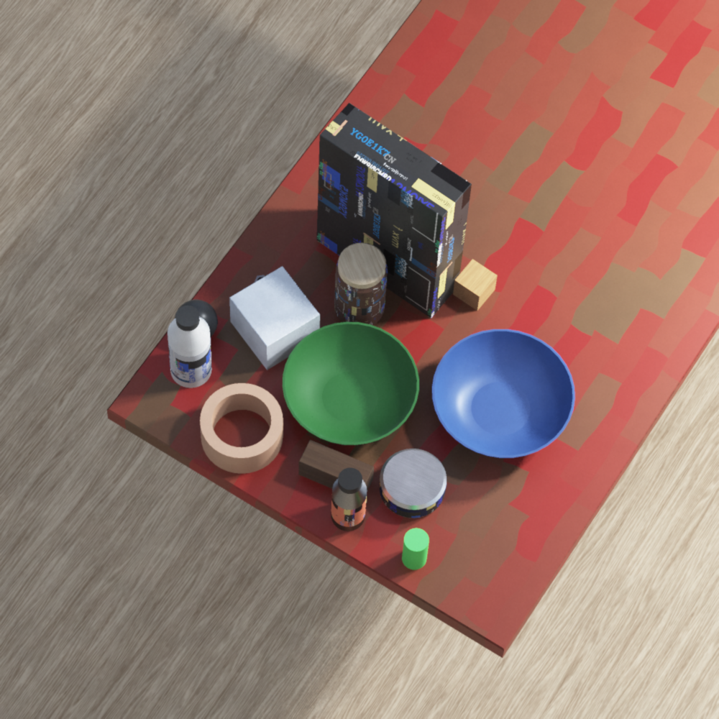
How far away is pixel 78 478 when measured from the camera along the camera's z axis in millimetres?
4322

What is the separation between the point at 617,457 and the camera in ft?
11.11

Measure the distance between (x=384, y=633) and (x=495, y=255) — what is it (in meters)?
0.92

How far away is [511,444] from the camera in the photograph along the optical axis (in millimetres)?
3380

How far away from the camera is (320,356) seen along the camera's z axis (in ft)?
11.22

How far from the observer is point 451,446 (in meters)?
3.39

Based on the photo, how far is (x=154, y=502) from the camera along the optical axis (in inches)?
169.54

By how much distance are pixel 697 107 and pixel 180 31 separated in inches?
53.91

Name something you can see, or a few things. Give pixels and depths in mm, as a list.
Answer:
- bowl (350,383): 3418 mm
- box (392,206): 3295 mm

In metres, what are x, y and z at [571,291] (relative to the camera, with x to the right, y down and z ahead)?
(0.282, -0.091, 3.493)

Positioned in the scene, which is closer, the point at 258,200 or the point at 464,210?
the point at 464,210

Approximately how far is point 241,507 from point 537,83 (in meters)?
1.02

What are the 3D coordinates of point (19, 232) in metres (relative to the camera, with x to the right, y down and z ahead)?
(-0.588, -0.219, 4.526)

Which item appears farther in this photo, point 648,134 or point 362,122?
point 648,134

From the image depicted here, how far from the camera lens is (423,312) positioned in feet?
11.38

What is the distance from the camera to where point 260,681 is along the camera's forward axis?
13.691 ft

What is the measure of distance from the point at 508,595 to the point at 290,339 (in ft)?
1.43
